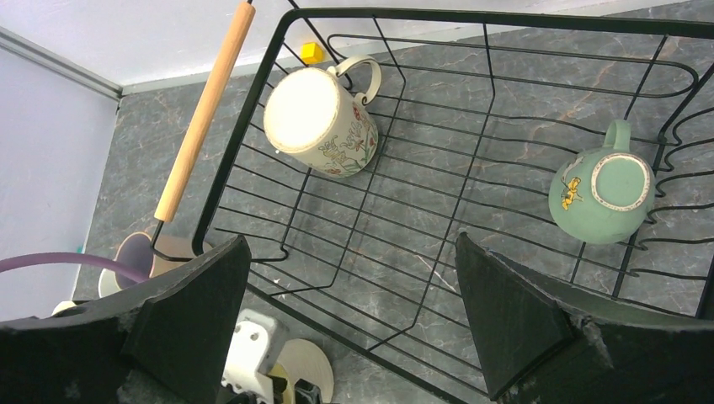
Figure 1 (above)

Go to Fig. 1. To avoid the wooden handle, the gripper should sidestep right.
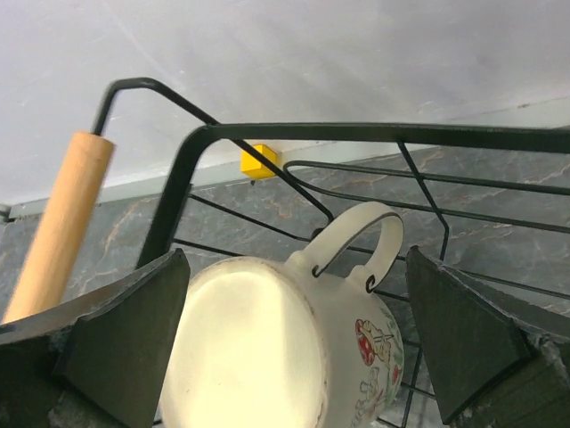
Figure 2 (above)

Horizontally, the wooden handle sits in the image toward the left.
